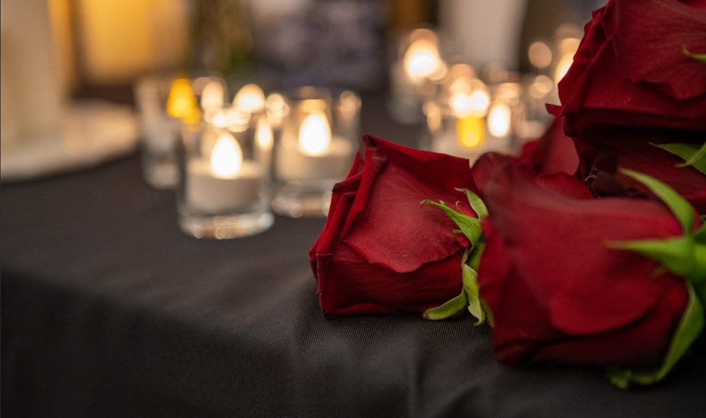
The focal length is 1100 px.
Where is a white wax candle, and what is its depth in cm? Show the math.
Position in the image: (314, 163)
Opposite edges: (276, 166), (351, 157)
Apparent size = √((351 - 276)² + (166 - 157)²) = 76 px
True size ≈ 3.8 cm
Depth = focal length · true size / apparent size = 1100 · 3.8 / 76 = 55.0 cm
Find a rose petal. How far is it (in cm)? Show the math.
Position in the image: (400, 210)
Opposite edges: (380, 265), (429, 153)
Apparent size = √((429 - 380)² + (265 - 153)²) = 122 px
True size ≈ 4.1 cm
Depth = focal length · true size / apparent size = 1100 · 4.1 / 122 = 37.0 cm
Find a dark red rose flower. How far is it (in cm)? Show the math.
Position in the image: (574, 274)
Opposite edges: (485, 192), (663, 353)
Apparent size = √((663 - 485)² + (353 - 192)²) = 240 px
True size ≈ 7.0 cm
Depth = focal length · true size / apparent size = 1100 · 7.0 / 240 = 32.1 cm
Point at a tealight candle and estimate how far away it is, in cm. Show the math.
Position in the image: (225, 175)
Opposite edges: (218, 237), (232, 106)
Apparent size = √((232 - 218)² + (237 - 106)²) = 132 px
True size ≈ 6.1 cm
Depth = focal length · true size / apparent size = 1100 · 6.1 / 132 = 50.8 cm
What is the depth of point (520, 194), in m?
0.33
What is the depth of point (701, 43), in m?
0.34
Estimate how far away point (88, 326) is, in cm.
43.4
